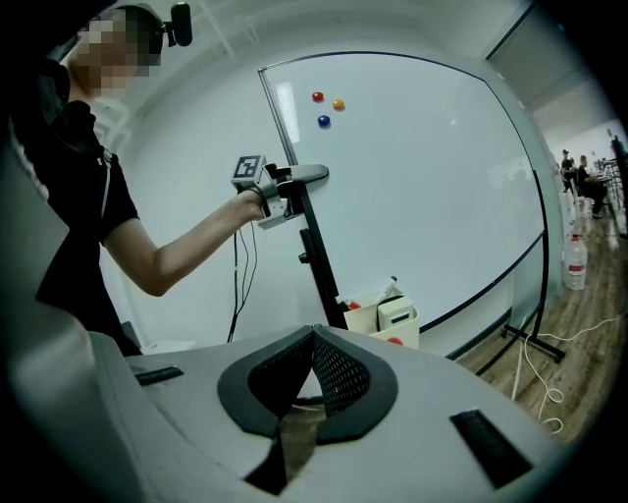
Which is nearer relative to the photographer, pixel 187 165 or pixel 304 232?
pixel 304 232

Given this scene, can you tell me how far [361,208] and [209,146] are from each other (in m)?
1.11

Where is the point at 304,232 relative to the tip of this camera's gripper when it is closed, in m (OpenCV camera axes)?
(-0.015, -0.092, 0.212)

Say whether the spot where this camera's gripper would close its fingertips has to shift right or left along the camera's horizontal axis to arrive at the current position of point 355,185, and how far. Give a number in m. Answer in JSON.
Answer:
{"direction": "right", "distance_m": 0.098}

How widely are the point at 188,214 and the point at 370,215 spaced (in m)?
1.04

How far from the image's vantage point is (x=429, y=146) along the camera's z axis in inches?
11.57

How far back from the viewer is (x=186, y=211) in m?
0.77

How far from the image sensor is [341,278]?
1.066 ft

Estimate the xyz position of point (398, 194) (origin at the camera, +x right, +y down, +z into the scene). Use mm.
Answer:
(196, -131, 307)

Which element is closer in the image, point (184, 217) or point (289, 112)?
point (289, 112)

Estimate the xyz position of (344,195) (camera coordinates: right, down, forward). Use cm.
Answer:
(6.6, -11.9, 31.2)

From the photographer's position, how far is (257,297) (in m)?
0.74

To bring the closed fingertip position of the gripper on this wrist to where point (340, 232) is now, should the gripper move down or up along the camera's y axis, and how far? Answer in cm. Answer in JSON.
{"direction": "up", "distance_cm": 9.2}

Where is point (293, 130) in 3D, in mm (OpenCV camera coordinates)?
(-51, -295, 305)

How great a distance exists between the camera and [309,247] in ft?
1.06

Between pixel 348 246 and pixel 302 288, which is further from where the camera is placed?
pixel 302 288

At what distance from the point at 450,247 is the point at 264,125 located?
1108 millimetres

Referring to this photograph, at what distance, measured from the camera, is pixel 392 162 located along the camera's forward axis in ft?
0.99

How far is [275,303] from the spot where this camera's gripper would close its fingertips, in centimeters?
69.5

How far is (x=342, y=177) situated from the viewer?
30.9 cm

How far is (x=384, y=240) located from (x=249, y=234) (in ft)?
2.14

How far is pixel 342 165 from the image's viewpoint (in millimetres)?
307

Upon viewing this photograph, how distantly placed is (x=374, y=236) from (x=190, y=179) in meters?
1.15

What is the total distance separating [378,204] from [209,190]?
93.7cm

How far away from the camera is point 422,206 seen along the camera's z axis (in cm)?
30.9
